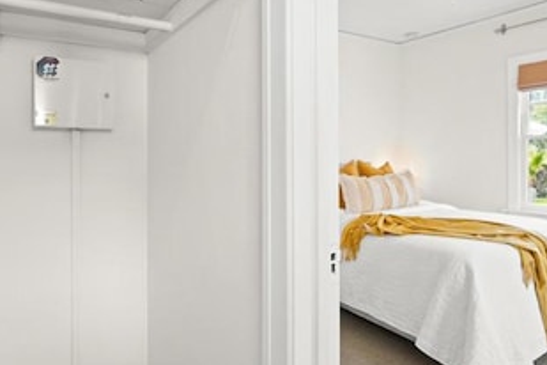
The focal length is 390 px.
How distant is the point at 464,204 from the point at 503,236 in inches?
82.0

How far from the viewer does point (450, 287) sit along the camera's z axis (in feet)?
6.87

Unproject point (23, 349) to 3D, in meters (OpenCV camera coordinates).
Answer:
(-1.07, 0.71, 1.57)

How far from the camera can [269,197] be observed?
970mm

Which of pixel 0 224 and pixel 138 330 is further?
pixel 138 330

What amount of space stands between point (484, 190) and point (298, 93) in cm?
393

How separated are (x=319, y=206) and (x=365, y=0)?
3151 millimetres

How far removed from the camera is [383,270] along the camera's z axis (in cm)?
254

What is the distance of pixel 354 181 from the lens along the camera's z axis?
3.49m

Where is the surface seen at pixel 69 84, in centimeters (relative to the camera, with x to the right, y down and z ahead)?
(-87, -42, 155)

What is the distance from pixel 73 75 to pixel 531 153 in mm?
4143

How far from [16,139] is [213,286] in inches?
40.8

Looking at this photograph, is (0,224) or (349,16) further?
(349,16)

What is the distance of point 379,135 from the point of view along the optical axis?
469 cm

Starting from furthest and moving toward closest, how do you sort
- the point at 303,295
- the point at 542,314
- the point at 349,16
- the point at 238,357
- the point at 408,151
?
the point at 408,151 → the point at 349,16 → the point at 542,314 → the point at 238,357 → the point at 303,295

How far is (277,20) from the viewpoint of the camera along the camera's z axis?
0.92 m

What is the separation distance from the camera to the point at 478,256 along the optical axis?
6.90 feet

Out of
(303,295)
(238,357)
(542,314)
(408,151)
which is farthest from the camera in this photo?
(408,151)

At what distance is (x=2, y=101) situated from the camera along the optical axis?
147 centimetres

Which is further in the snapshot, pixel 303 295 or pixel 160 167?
pixel 160 167

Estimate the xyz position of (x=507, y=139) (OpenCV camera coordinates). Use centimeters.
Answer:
(227, -45, 406)

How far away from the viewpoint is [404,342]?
8.62 feet

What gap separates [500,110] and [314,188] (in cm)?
387
